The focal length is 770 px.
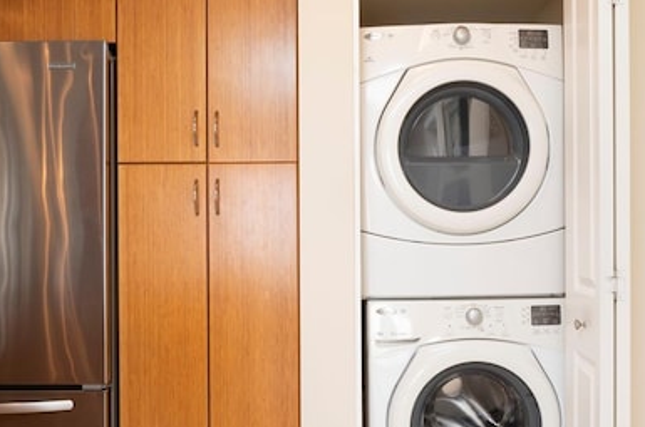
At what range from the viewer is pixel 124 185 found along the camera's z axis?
271 cm

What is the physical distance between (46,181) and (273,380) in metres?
1.03

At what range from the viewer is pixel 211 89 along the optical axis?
8.91 feet

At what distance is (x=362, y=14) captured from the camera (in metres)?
3.50

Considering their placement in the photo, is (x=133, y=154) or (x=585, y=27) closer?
(x=585, y=27)

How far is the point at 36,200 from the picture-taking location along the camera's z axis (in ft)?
8.56

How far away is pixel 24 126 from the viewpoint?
103 inches

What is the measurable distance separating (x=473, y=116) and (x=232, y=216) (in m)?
0.90

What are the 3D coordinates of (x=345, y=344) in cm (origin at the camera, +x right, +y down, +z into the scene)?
(8, 43, 249)

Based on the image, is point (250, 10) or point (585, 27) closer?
point (585, 27)

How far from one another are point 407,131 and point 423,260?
17.2 inches

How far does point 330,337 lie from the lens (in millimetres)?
2493

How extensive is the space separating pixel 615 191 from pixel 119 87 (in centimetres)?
168

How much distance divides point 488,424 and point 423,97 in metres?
1.14

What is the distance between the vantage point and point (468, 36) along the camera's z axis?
2.56 m

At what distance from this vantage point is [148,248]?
270 centimetres

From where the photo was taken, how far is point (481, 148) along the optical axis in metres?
2.58

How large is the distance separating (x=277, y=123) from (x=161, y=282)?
0.69 metres

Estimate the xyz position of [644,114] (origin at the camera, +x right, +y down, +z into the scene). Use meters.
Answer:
(1.03, -0.32, 2.44)

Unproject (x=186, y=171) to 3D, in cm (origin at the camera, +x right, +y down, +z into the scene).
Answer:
(-47, -15, 271)
